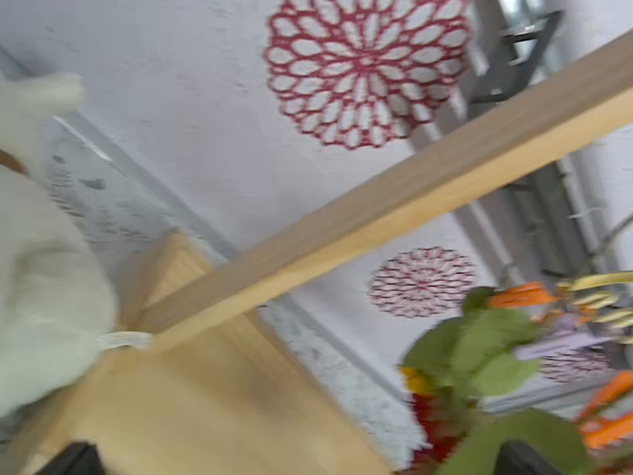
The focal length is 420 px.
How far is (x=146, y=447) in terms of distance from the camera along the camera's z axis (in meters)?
0.355

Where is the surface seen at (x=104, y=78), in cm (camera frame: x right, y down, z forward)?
(-21.8, -15.3, 42.5)

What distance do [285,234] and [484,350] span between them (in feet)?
0.598

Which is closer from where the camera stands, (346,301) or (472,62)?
(472,62)

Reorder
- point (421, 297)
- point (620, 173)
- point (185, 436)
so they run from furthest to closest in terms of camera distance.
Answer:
point (421, 297), point (620, 173), point (185, 436)

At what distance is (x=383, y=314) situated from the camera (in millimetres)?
745

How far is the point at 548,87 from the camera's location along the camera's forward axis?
7.90 inches

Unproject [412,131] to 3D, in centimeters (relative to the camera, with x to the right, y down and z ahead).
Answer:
(10.9, -11.5, 48.6)

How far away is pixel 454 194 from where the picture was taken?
20.5 cm

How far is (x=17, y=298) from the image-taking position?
8.05 inches

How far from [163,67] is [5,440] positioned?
32.3 cm

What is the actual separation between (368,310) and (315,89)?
408 mm

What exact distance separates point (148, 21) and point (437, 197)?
33.1cm

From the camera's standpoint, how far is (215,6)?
380 mm

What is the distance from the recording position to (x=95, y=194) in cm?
40.7

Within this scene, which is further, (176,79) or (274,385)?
(274,385)

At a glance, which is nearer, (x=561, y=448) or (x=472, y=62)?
(x=561, y=448)

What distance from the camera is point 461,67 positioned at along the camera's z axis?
428 millimetres

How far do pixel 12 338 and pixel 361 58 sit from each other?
0.358 meters

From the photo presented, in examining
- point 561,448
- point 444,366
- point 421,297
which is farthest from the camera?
point 421,297

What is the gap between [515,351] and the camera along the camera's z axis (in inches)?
12.64

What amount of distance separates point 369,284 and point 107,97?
1.472ft

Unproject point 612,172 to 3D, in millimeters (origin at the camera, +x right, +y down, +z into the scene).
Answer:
(368, -76, 531)
